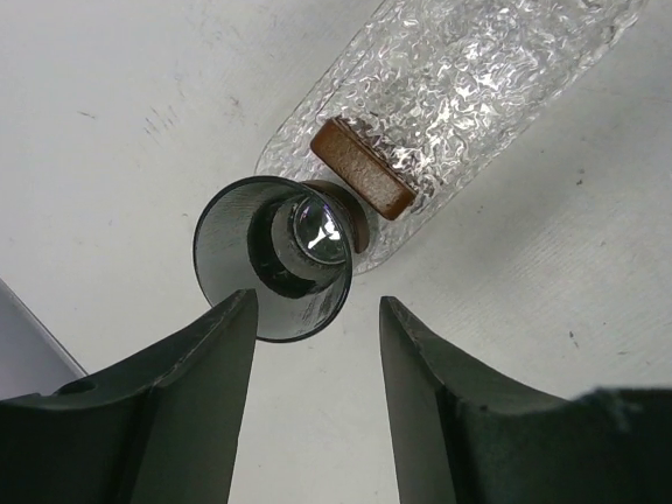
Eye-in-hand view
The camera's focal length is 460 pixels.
Q1. depth of the spot at (336, 21)
A1. about 29.5 cm

Q2. How far does the camera sit from the small dark round cup at (273, 258)?
A2. about 28.4 cm

Q3. Which one's nearer, the spot at (249, 107) or the spot at (260, 187)?
A3. the spot at (260, 187)

